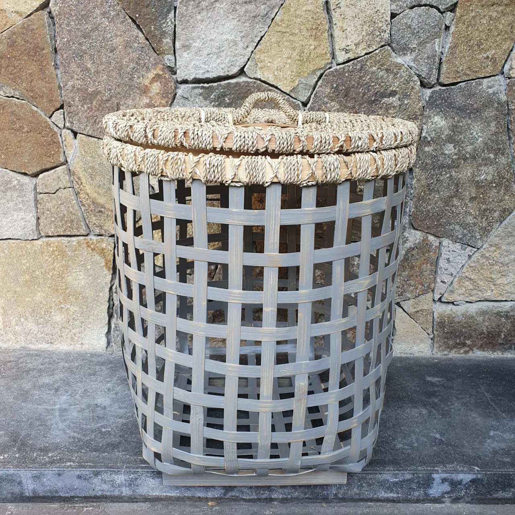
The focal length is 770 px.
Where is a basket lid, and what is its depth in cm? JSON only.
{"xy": [260, 130], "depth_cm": 95.0}
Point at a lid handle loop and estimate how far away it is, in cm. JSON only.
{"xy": [281, 106], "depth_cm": 117.3}
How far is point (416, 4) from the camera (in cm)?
129.3
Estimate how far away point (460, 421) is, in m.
1.25
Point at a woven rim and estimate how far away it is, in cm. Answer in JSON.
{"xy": [259, 164], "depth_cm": 93.3}
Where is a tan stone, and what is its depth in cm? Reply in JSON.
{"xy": [93, 184], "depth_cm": 139.0}
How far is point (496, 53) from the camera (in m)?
1.31
